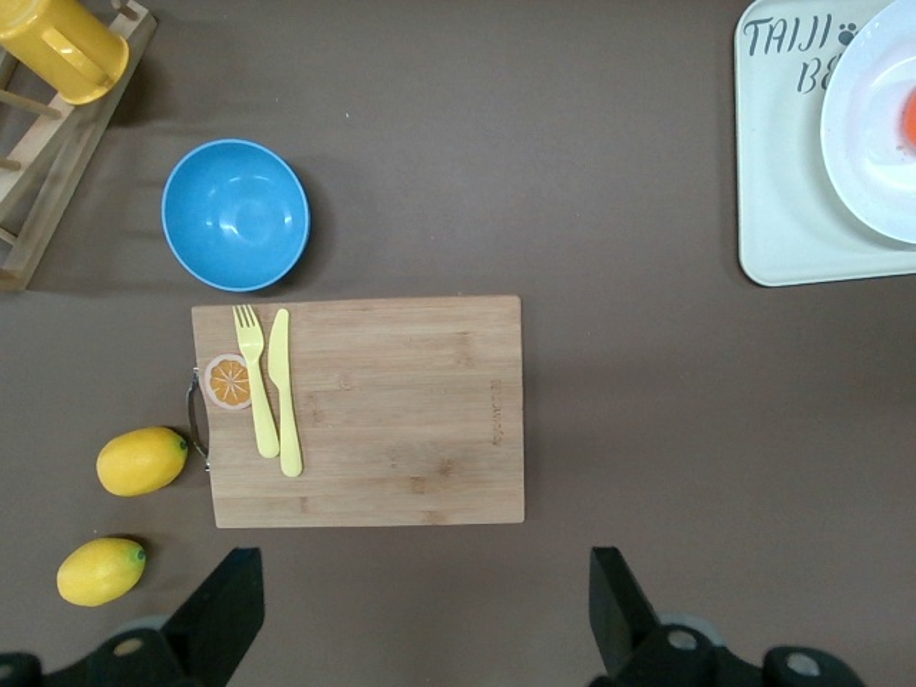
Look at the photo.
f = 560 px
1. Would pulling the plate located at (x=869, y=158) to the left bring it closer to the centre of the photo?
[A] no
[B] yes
[B]
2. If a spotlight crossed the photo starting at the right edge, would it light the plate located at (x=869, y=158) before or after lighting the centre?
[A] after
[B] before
[B]
